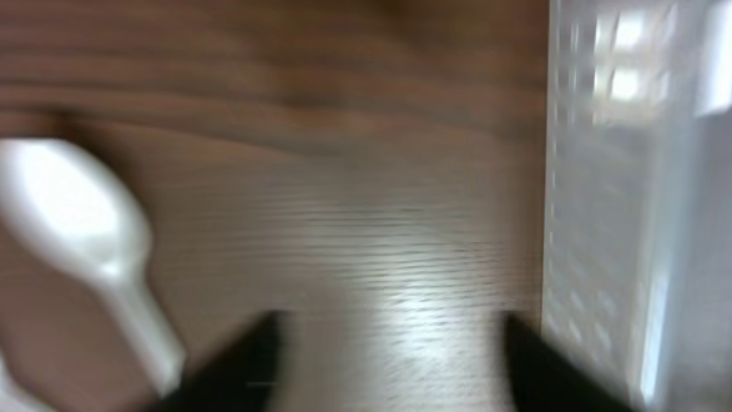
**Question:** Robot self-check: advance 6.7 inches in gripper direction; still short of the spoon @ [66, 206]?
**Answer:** no

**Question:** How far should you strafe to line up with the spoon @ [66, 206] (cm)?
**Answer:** left 13.3 centimeters

